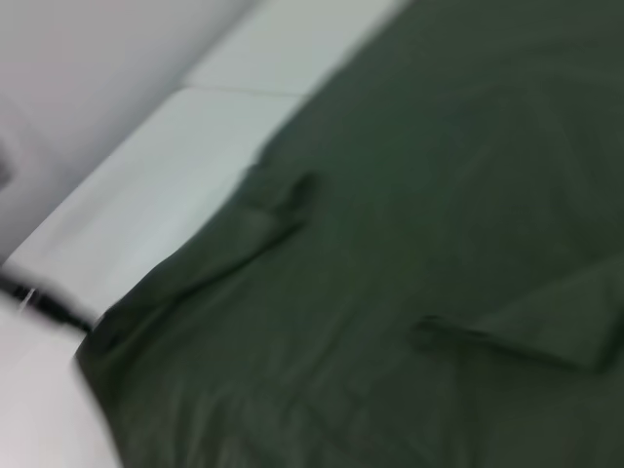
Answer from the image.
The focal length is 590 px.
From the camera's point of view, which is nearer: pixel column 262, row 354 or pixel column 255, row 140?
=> Pixel column 262, row 354.
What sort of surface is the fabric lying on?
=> It is lying on a plain white surface with a thin seam across it.
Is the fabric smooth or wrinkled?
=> The fabric is wrinkled, with a few raised folds.
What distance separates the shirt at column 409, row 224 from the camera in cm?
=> 48.7 centimetres.
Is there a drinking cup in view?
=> No, there is no drinking cup in view.
